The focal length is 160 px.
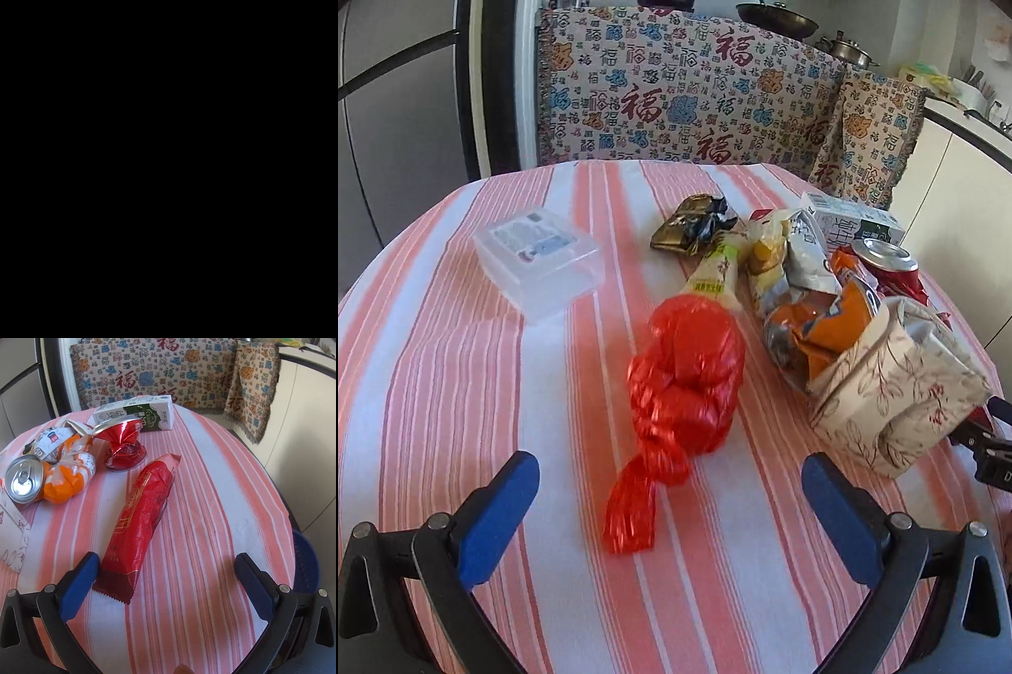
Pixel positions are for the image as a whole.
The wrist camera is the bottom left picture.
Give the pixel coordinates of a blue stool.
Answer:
[305, 560]

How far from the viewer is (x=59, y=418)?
32.7 cm

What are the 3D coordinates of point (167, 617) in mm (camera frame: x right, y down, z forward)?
(0, 72, 85)

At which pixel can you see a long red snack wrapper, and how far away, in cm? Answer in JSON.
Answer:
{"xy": [140, 519], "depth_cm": 10.3}

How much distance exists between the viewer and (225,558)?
0.358 feet

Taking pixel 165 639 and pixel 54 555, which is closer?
pixel 165 639

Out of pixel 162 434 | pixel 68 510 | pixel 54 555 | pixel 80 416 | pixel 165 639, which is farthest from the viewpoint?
pixel 80 416

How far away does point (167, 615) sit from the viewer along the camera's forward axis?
86mm

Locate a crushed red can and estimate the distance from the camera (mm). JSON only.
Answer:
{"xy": [123, 446], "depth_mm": 145}

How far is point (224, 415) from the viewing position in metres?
0.849

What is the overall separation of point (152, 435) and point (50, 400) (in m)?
0.983

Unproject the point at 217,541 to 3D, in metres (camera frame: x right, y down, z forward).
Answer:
(0.038, 0.027, 0.118)

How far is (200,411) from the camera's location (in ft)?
2.970

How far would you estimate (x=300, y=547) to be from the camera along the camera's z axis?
34.6 centimetres

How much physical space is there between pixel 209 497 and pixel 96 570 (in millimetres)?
112

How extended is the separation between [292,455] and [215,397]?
1.982 ft

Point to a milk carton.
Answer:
(137, 413)

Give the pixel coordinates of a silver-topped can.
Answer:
(23, 479)

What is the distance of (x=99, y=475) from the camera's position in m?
0.170

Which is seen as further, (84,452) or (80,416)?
(80,416)

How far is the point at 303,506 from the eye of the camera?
1.606 feet

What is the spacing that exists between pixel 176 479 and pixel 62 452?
0.134m
